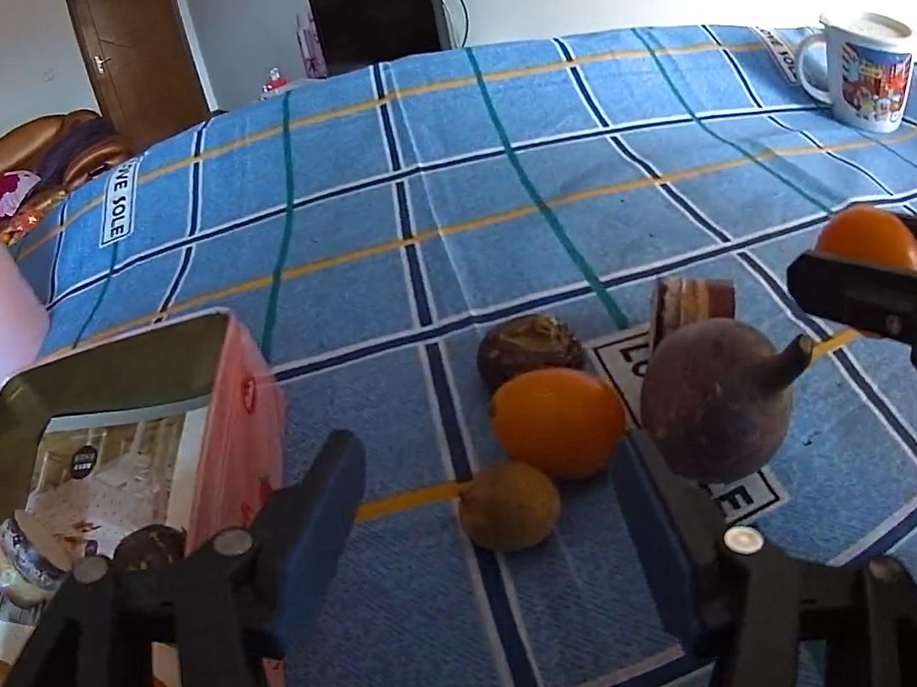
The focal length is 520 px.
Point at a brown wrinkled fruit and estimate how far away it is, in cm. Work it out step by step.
Pixel: (531, 350)
Endpoints: (477, 364), (574, 337)
Size in the image = sqrt((574 - 477)^2 + (364 - 337)^2) = 101 px
Actual size ≈ 3.6 cm
Distance from the camera = focal length * actual size / size in the image = 520 * 3.6 / 101 = 18.5 cm
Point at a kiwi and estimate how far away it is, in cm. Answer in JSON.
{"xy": [509, 505], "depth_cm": 13.3}
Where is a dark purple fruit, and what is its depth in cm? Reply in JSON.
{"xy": [714, 400], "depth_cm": 12.7}
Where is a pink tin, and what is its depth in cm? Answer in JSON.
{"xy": [241, 407], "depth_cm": 15.6}
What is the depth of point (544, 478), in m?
0.14
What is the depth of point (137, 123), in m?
3.25
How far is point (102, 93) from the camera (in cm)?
290.9
